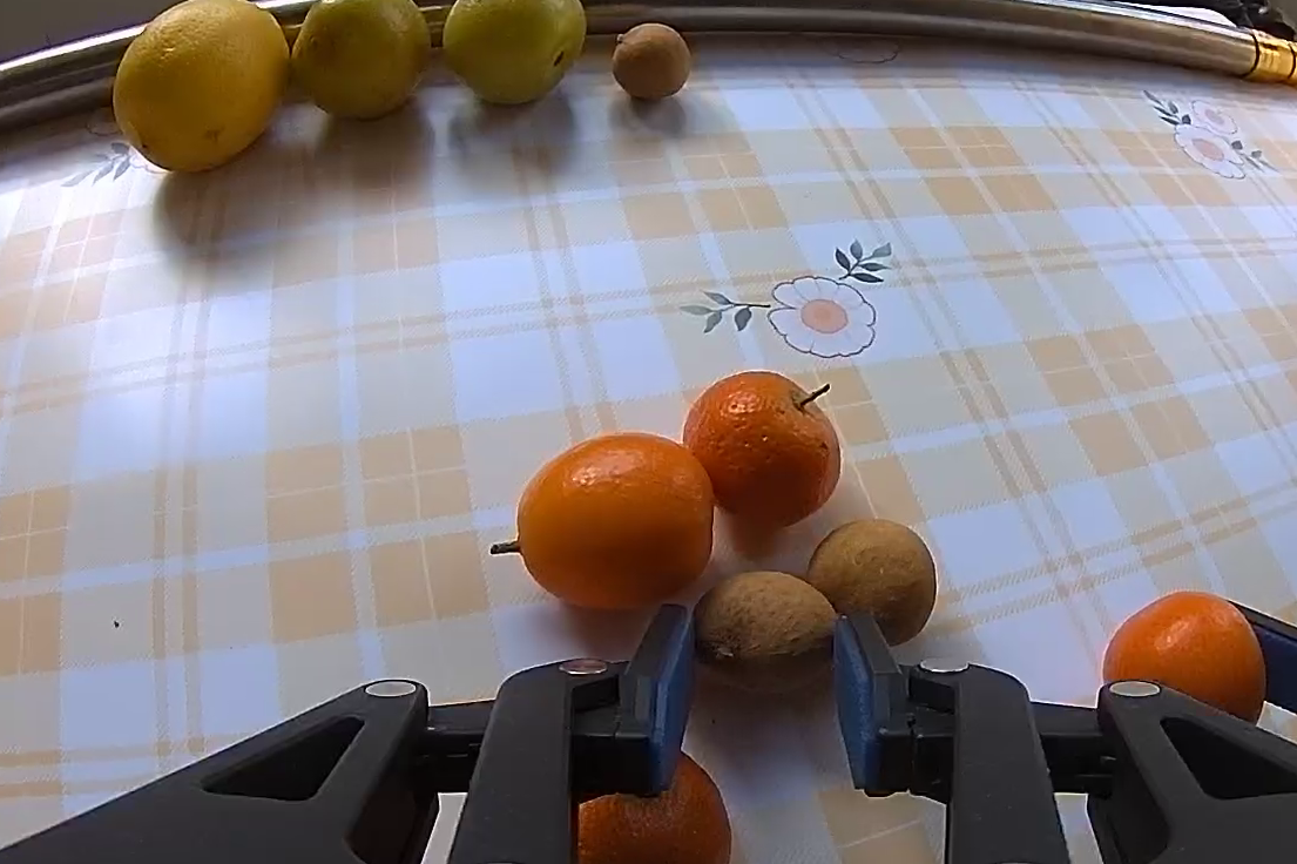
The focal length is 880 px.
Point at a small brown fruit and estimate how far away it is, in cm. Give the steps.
Position in the image: (875, 567)
Opposite edges: (823, 540), (932, 605)
Size in the image = sqrt((932 - 823)^2 + (605 - 540)^2) = 127 px
Actual size ≈ 2.7 cm
Distance from the camera = focal length * actual size / size in the image = 880 * 2.7 / 127 = 18.7 cm
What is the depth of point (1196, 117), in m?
0.371
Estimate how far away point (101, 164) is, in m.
0.231
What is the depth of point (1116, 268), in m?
0.285
